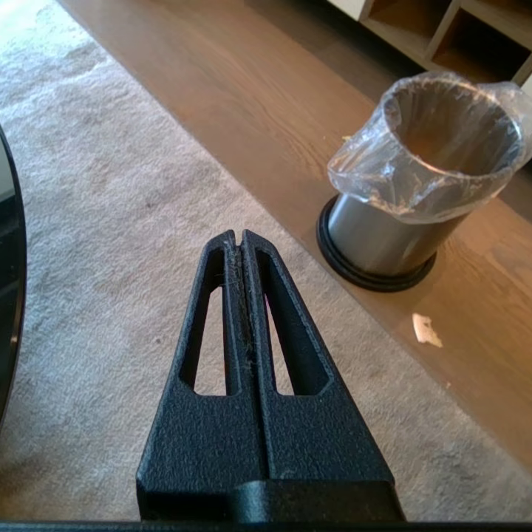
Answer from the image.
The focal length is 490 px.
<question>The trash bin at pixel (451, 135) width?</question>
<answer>18.1 cm</answer>
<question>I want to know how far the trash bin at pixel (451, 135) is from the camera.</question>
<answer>75.8 cm</answer>
